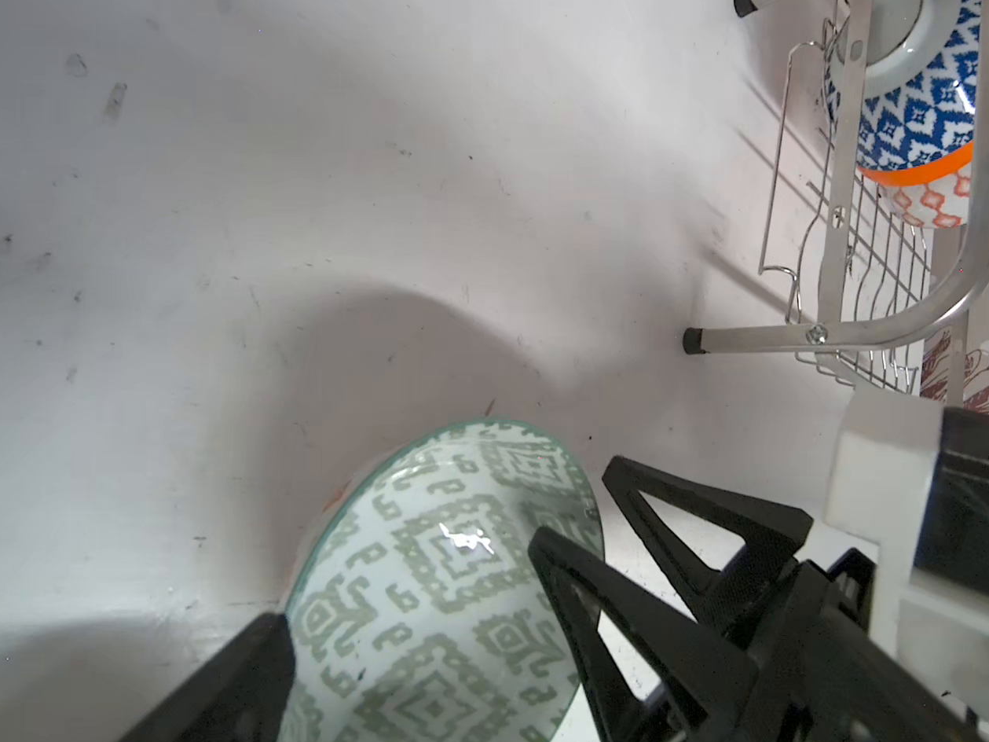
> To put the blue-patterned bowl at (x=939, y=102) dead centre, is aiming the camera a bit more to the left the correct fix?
no
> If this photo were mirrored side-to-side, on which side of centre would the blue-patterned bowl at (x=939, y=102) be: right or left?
left
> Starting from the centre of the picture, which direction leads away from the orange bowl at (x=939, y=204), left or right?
left
